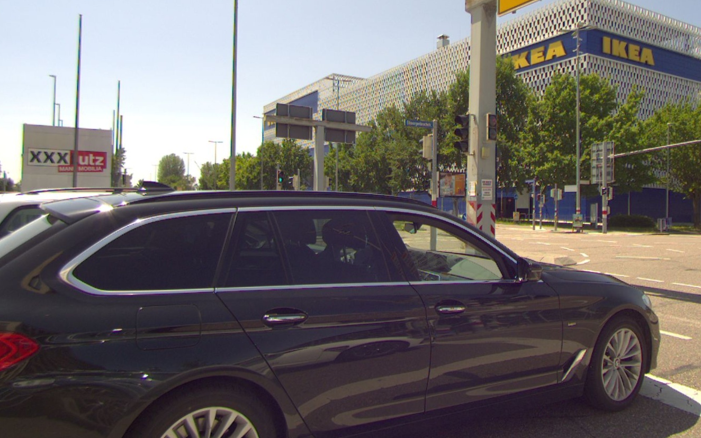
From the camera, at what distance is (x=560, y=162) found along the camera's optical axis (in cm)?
5086

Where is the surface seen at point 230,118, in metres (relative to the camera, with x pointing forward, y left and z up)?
(23.05, 5.33, 4.31)

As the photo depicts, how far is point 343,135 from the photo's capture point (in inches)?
1156

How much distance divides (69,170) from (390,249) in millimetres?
34323

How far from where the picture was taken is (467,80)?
37.4 feet

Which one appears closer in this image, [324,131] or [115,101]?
[324,131]

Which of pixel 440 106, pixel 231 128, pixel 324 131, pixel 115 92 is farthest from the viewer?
pixel 440 106

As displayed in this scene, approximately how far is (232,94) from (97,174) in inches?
621

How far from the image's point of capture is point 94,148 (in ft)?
111

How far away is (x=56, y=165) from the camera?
32.9m

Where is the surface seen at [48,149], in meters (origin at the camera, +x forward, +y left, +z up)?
(32.73, 18.97, 4.20)

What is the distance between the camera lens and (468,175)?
11376 millimetres

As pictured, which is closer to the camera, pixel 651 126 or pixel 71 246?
pixel 71 246

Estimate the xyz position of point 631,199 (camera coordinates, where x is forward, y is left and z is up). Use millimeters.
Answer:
(72108, -39023, 2604)

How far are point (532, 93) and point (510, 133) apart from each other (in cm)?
885

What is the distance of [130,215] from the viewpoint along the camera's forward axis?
2.28m

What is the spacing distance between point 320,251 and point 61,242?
6.00 ft

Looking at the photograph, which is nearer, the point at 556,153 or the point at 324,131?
the point at 324,131

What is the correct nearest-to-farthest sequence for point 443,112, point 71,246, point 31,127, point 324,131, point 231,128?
point 71,246 → point 231,128 → point 324,131 → point 31,127 → point 443,112

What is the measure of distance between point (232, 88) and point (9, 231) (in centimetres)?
2189

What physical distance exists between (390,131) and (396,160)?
8667 mm

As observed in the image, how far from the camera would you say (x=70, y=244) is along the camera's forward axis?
2.07 m

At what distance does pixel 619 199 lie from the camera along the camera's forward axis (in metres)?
70.8
